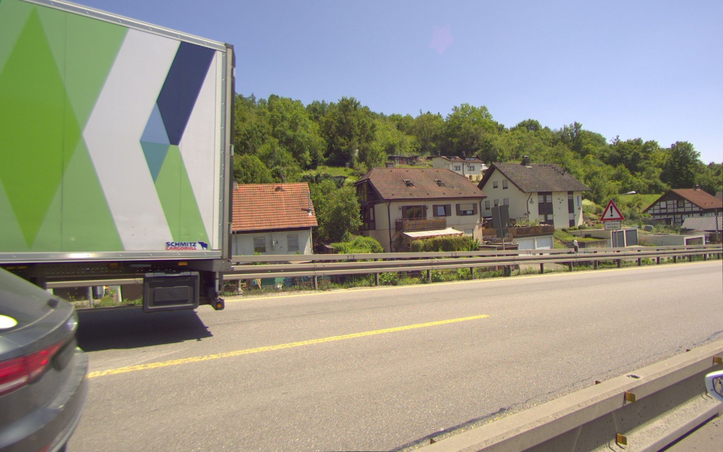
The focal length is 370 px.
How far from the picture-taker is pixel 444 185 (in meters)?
41.5

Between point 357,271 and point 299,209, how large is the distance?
2624 centimetres

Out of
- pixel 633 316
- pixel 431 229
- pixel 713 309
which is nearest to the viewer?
pixel 633 316

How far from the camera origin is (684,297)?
8755 mm

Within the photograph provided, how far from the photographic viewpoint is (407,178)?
134 ft

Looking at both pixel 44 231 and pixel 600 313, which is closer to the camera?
pixel 44 231

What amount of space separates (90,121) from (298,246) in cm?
3094

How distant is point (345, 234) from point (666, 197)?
72.4 m

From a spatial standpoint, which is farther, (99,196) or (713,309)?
(713,309)

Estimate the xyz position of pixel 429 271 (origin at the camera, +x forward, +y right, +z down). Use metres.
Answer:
(12.79, 2.26, 1.43)

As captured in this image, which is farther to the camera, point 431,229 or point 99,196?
point 431,229

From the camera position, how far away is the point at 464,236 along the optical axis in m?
36.1

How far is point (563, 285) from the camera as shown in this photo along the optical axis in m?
10.5

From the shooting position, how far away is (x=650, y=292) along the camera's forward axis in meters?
9.49

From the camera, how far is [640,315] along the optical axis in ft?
22.2

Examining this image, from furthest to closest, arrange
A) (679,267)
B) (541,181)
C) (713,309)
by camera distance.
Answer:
(541,181)
(679,267)
(713,309)

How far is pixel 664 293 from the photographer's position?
9.21 meters

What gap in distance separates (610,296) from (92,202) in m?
10.3

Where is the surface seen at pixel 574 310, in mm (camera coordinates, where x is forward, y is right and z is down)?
(7192, 4085, 1522)

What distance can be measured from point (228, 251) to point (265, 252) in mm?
518

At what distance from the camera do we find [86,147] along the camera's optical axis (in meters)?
4.34

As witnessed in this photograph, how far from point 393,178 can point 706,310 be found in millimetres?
33761

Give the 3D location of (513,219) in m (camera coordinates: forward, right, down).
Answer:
(46.63, 18.78, -1.06)
